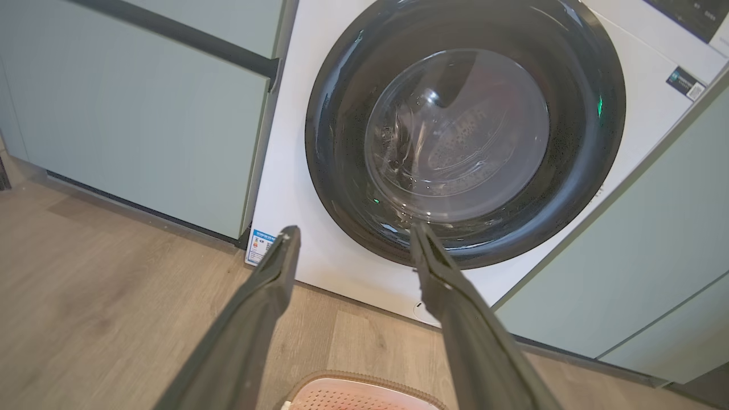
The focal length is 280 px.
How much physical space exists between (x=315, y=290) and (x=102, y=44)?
644 millimetres

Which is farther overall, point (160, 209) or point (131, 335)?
point (160, 209)

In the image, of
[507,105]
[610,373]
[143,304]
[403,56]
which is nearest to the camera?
[403,56]

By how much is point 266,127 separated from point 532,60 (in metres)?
0.421

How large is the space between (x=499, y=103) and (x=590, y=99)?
122 millimetres

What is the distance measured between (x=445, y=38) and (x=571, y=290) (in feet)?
2.096

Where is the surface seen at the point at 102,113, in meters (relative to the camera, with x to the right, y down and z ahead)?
(-0.487, -0.158, 0.501)

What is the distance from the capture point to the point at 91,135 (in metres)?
0.533

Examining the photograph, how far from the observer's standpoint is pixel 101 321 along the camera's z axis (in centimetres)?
49.7

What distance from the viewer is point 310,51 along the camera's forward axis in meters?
0.400

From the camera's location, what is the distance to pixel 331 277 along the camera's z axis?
667 millimetres

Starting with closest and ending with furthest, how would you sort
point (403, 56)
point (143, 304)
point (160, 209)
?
point (403, 56)
point (143, 304)
point (160, 209)

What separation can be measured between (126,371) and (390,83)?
25.67 inches

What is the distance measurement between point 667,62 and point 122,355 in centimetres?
98.5

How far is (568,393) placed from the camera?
0.756 m

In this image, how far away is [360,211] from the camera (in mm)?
527

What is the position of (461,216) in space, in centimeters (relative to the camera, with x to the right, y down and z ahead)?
(18.7, 3.6, 53.0)

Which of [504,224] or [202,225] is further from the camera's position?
[202,225]

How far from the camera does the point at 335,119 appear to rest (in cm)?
43.8

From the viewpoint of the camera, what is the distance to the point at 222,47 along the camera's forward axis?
41.6cm

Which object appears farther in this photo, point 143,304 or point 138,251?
point 138,251

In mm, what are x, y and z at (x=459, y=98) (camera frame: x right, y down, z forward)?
(151, -156, 438)

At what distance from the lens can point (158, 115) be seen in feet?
1.612
